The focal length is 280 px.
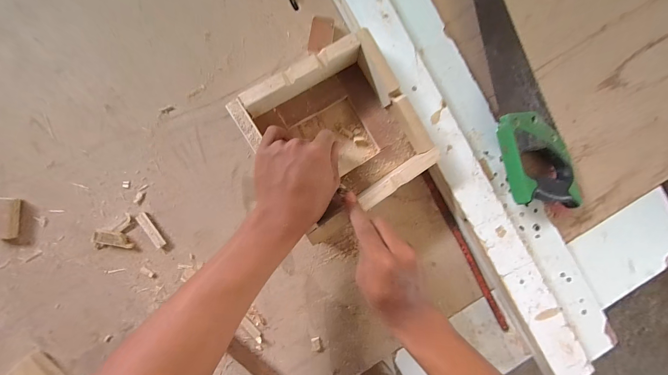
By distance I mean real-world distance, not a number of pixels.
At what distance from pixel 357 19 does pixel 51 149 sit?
0.45m

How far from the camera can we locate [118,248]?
38.5cm

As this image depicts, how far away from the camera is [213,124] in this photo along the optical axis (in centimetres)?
39.7

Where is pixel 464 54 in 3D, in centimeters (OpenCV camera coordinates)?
(19.5, -19.9, 42.0)

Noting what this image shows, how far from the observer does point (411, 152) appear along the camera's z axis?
394 mm

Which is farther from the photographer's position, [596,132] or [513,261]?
[596,132]

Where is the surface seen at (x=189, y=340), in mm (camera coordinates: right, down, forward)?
(-119, 126, 232)

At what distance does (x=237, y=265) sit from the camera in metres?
0.27

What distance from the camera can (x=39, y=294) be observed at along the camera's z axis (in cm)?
37.8

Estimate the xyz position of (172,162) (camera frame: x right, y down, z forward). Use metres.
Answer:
(-0.226, -0.035, 0.395)

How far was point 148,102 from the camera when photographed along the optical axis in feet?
1.27

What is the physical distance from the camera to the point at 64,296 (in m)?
0.38

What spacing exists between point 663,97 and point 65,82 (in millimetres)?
891

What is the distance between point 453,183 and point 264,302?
12.22 inches

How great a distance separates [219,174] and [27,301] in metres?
0.30

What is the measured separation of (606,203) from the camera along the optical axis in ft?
1.44

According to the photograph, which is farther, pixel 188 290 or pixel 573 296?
pixel 573 296

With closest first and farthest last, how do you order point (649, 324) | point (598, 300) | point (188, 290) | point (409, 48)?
point (188, 290)
point (409, 48)
point (598, 300)
point (649, 324)

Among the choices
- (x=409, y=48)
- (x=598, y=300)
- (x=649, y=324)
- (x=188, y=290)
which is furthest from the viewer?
(x=649, y=324)

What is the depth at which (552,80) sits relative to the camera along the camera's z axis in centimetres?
43.1

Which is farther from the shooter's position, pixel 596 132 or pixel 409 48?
pixel 596 132

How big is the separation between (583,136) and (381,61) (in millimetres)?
347

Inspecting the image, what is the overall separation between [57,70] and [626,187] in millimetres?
854
